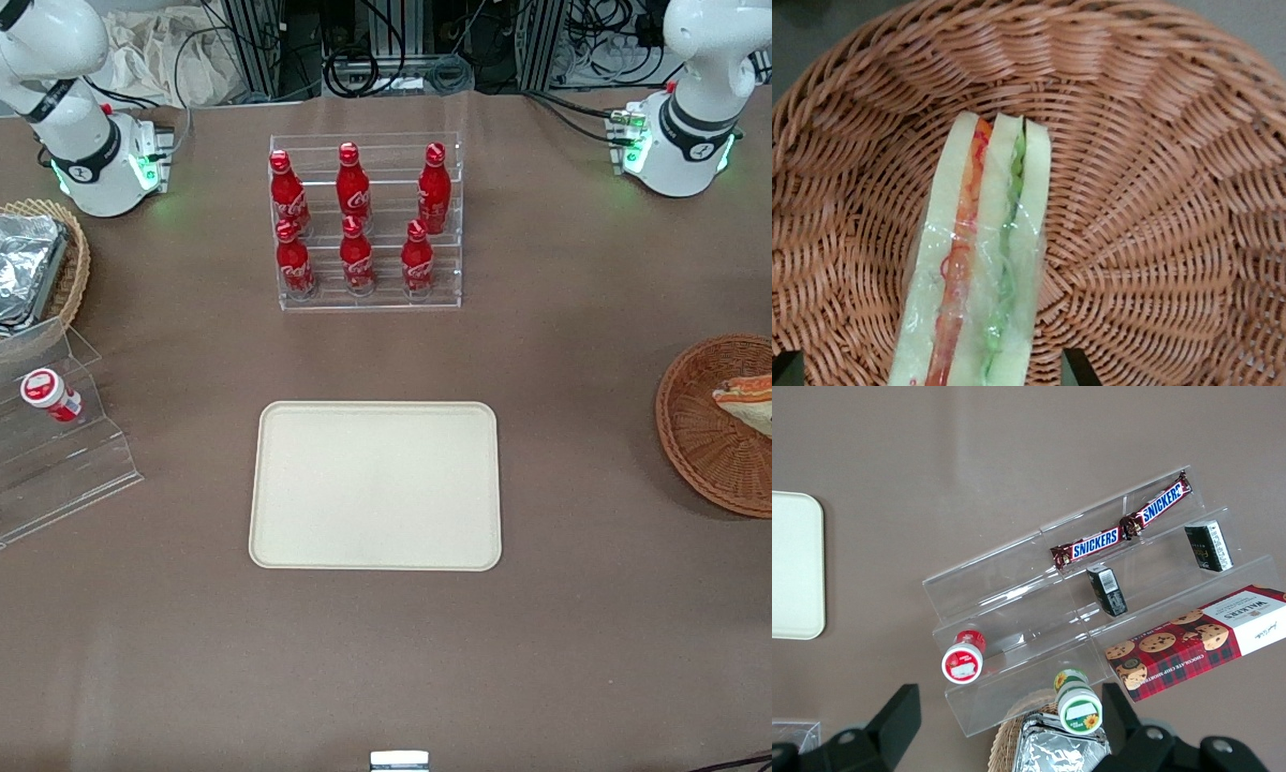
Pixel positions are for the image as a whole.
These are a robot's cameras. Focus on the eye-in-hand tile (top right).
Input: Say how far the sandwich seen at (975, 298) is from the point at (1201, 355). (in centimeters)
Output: Just about 15.3 cm.
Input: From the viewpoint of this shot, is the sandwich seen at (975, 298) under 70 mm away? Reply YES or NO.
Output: NO
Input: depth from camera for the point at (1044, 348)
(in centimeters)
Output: Close to 25.0 cm.
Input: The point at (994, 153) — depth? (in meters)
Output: Approximately 0.199 m.
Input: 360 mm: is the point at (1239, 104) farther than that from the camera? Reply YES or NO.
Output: NO
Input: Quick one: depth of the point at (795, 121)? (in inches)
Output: 7.2 in.
